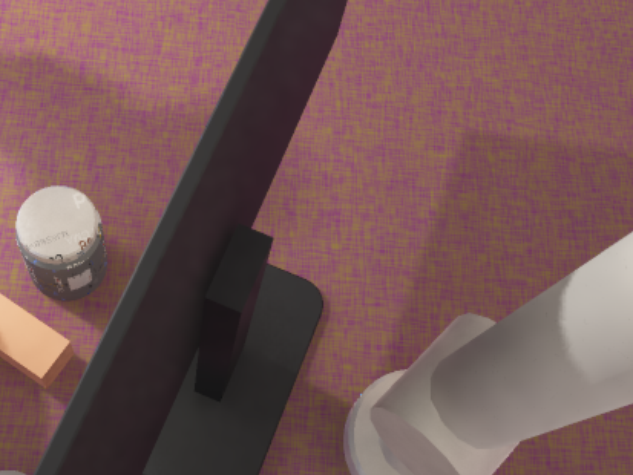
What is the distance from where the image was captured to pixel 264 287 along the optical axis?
89.9cm

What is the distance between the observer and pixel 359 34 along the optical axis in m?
1.028

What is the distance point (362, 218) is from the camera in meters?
0.950

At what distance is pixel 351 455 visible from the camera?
2.736 ft

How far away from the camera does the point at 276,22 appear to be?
0.434m
